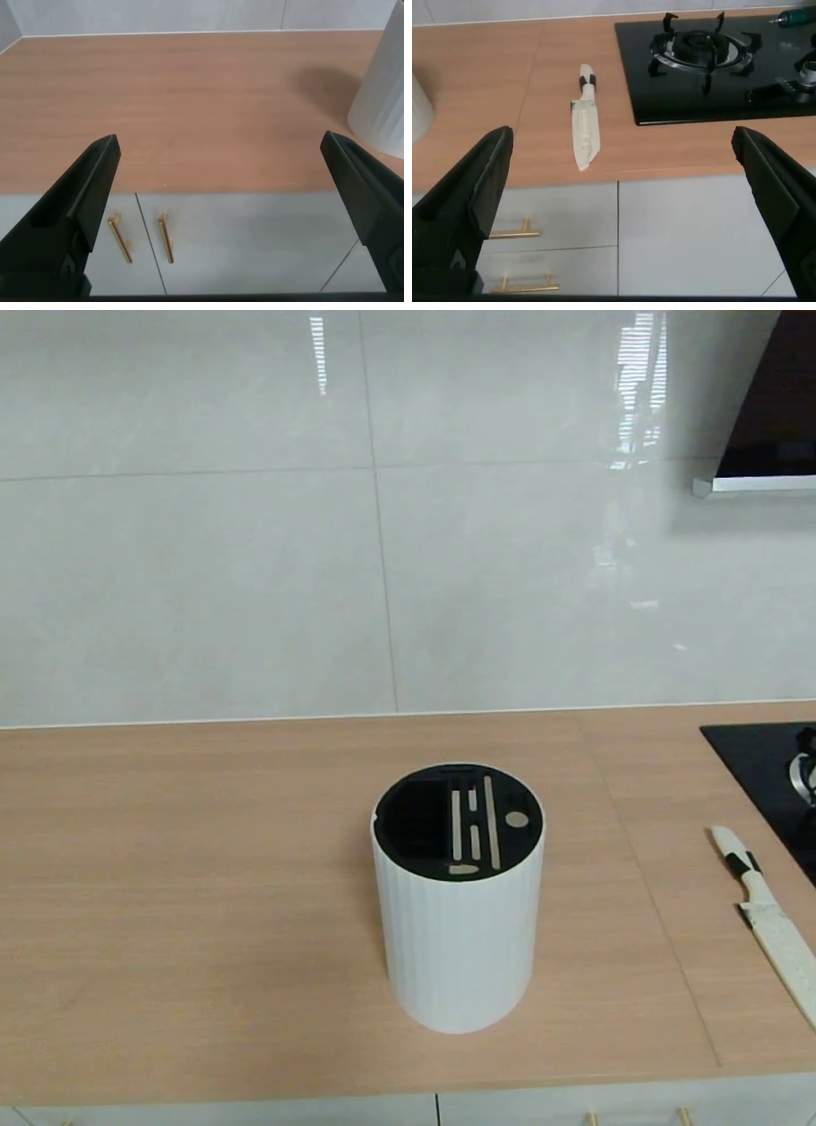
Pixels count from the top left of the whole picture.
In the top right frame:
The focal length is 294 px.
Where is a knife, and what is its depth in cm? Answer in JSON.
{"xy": [586, 115], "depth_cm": 40.8}
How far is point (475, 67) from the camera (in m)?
0.543
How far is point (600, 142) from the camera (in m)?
0.386
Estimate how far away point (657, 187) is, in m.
0.417
